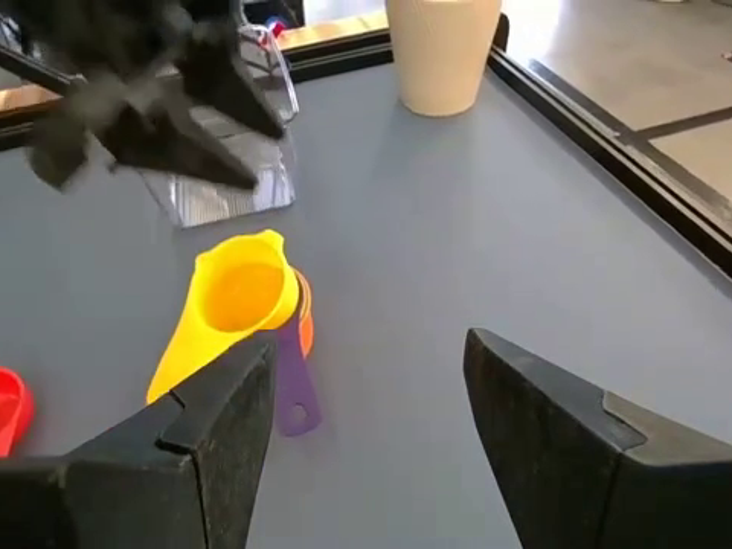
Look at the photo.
If this image were rotated 180 degrees, which side of the yellow cup would the gripper be on, left or right?
[A] right
[B] left
Answer:
[B]
With the camera turning rightward, would whatever is at the centre of the current view leave the shot earlier or later than the yellow cup?
[A] earlier
[B] later
Answer:
[B]
